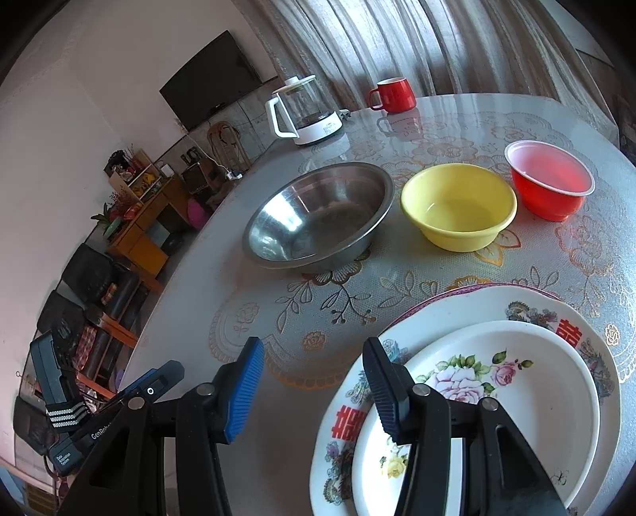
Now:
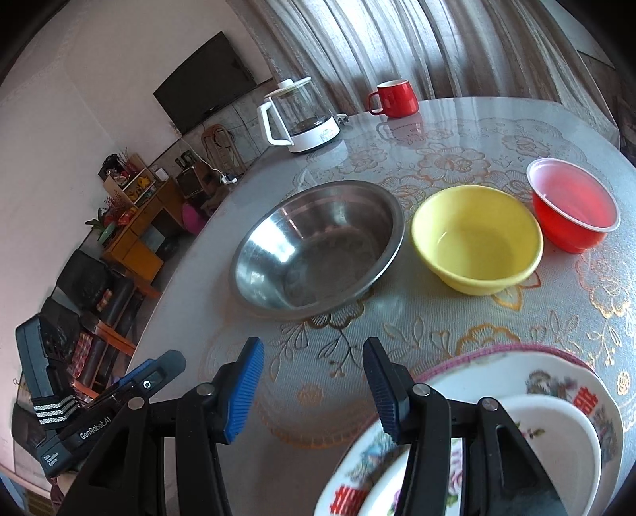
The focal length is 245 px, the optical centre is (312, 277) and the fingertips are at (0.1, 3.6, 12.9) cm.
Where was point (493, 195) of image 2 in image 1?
[474, 170]
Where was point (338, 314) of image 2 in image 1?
[339, 272]
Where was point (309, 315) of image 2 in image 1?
[314, 270]
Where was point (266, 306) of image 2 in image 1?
[277, 259]
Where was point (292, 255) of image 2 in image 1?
[299, 226]
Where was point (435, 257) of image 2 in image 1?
[423, 219]
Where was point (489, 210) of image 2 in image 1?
[470, 183]
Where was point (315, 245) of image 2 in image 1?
[320, 219]
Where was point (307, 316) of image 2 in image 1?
[312, 272]
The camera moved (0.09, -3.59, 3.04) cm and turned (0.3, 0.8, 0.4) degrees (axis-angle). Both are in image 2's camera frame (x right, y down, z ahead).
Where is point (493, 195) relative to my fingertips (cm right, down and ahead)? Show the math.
In image 1: (474, 170)
Lens distortion: too large to triangulate
Estimated depth ~ 16.4 cm
Right of the camera ~ 16.1 cm
Down from the camera ~ -7.3 cm
Offset = (right, down, depth) - fingertips = (16.1, -7.3, 16.4) - (0.1, 3.6, 12.9) = (16.0, -10.9, 3.5) cm
Between the fingers? no
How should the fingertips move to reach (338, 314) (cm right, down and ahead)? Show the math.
In image 1: (339, 272)
Lens distortion: small
Without the rotation = (339, 272) rotated by (-0.3, -0.8, -0.4) degrees = (336, 273)
Shift in y = 273 - 314 = -41 px
Pixels from centre = 273 - 277 = -4 px
Depth = (focal length * move down - pixels from centre * move ahead) / shift = (245 * (-3.59) - (-4) * 3.04) / (-41) = (-879.55 - (-12.16)) / (-41) = -867.39 / (-41) = 21.2 cm
Right of the camera = (x - centre x) * depth / focal length = (338 - 312) * 21.2 / 245 = 2.2 cm
Down from the camera = (y - centre y) * depth / focal length = (314 - 277) * 21.2 / 245 = 3.2 cm
Offset = (right, down, depth) - fingertips = (2.2, 3.2, 21.2) - (0.1, 3.6, 12.9) = (2.1, -0.4, 8.3) cm
Between the fingers? no
